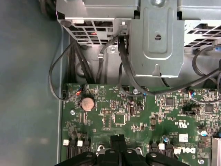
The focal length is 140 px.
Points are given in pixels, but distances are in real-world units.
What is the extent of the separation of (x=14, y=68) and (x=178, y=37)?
14.6cm

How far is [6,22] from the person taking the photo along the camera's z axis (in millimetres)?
104

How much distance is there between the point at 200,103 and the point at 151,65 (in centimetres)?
13.2

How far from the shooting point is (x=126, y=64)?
0.444ft

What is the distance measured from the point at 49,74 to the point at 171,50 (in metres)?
0.14

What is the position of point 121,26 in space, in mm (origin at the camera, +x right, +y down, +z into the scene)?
(12, -61, 144)

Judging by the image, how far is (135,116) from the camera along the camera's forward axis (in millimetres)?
206

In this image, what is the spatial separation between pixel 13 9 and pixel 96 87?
0.437 ft

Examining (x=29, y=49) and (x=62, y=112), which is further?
(x=62, y=112)

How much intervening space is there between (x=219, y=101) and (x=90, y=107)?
192 mm

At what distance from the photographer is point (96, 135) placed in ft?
0.69

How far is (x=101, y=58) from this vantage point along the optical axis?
8.76 inches

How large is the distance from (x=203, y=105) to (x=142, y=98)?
0.09 meters

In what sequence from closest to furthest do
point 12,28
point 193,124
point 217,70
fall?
point 12,28 < point 217,70 < point 193,124

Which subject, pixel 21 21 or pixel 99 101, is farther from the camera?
pixel 99 101

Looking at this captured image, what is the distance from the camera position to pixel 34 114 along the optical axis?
144 millimetres

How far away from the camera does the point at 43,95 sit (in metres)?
0.16

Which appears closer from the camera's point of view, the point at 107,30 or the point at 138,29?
the point at 138,29

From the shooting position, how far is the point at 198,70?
18.9cm

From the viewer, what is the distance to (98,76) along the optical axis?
222mm

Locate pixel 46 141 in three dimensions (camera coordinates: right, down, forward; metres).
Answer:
(-0.079, 0.072, 0.169)

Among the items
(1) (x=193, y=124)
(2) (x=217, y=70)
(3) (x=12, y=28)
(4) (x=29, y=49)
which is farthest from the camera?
(1) (x=193, y=124)

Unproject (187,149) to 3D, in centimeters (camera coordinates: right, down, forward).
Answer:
(11.5, 9.6, 20.2)
